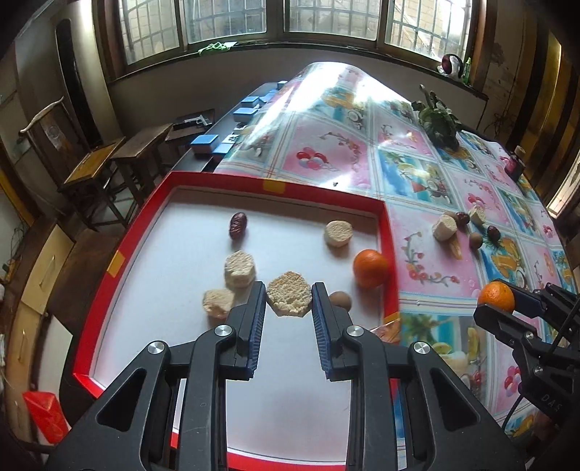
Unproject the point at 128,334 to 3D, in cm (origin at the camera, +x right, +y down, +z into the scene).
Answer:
(-14.7, 9.1, 15.3)

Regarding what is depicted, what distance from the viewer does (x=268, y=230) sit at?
0.753ft

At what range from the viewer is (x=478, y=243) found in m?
0.215

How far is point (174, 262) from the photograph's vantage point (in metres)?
0.202

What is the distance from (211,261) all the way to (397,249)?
19.7 cm

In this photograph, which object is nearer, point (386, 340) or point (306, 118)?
point (386, 340)

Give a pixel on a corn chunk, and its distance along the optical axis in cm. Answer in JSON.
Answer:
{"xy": [289, 299], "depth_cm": 11.0}

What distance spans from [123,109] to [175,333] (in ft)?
6.252

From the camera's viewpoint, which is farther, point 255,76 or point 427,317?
point 255,76

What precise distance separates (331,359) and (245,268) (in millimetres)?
124

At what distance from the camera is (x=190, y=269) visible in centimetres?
19.9

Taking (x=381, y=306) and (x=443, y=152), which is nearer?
(x=381, y=306)

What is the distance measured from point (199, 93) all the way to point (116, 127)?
29.93 inches

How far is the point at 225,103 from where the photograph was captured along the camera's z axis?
1.202 m

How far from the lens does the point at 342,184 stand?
0.291 m

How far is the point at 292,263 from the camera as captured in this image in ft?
0.682

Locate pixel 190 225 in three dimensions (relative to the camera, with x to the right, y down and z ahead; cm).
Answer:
(-10.6, -1.2, 22.9)

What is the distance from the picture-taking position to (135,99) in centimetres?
113.9
